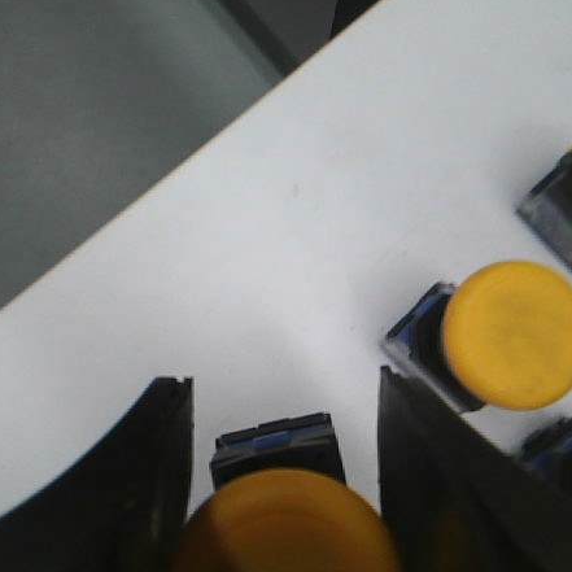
the yellow button at (518, 326) grasp width (meters): 0.037
camera range to the yellow button at (518, 326) (meters): 0.163
